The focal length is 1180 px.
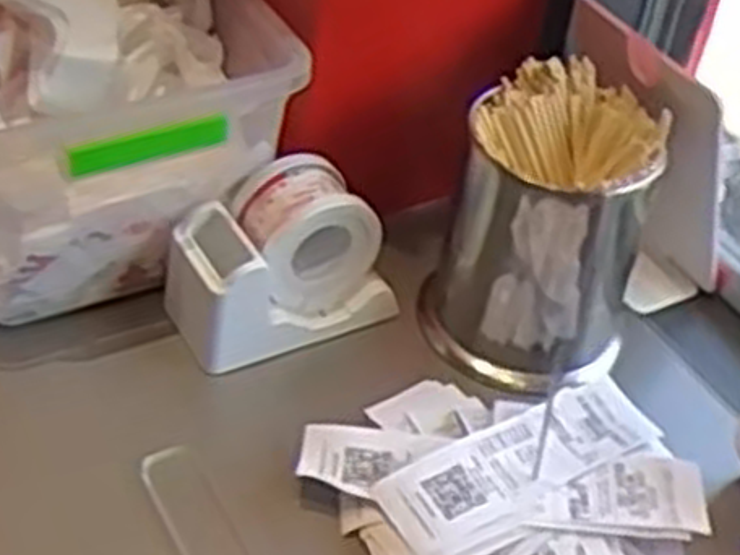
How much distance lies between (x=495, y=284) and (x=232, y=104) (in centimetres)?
22.9

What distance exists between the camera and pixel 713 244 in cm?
87.2

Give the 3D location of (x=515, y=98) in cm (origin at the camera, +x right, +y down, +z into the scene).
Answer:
(9.7, -12.1, 79.9)

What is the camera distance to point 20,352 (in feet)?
2.62

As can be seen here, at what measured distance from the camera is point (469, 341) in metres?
0.88

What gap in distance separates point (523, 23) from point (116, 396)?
0.41 metres

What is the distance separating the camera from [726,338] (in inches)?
37.40

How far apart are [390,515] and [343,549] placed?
0.04 meters

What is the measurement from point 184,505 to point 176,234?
185 millimetres

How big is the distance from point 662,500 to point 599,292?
0.14 meters

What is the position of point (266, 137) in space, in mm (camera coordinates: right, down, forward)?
(-72, -98, 814)

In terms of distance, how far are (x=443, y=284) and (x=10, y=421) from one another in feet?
1.06

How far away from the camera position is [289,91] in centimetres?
77.6

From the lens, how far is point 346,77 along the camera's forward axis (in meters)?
0.88

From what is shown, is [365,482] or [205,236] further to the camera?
[205,236]

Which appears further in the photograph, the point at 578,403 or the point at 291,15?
the point at 291,15

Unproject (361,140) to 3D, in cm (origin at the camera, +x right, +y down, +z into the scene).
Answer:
(-0.7, -10.9, 93.4)

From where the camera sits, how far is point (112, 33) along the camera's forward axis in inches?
31.64

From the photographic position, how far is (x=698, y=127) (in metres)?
0.78

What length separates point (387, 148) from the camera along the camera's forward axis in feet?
3.10

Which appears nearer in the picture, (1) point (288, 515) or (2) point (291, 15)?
(1) point (288, 515)
